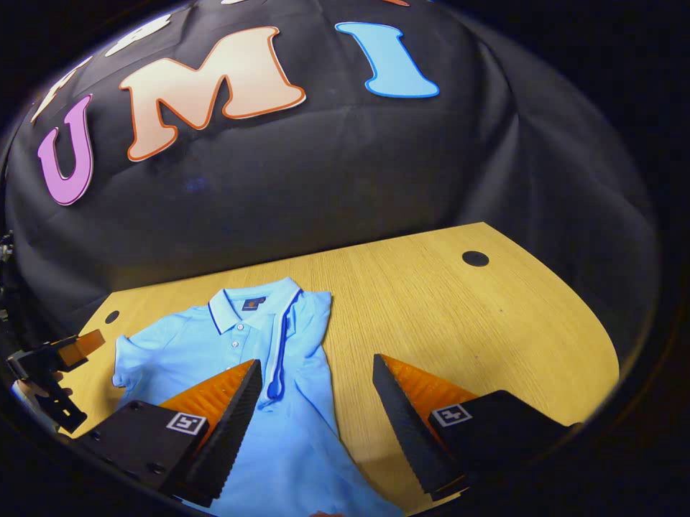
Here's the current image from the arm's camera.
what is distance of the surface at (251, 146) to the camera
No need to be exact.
33 centimeters or so.
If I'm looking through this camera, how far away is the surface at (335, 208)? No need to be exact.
44 centimeters or so.
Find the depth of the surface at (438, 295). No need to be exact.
Roughly 33 centimeters from the viewpoint.
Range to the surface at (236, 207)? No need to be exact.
That's 39 centimeters.
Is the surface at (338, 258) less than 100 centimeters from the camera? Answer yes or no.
yes
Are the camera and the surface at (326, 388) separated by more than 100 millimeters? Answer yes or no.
yes
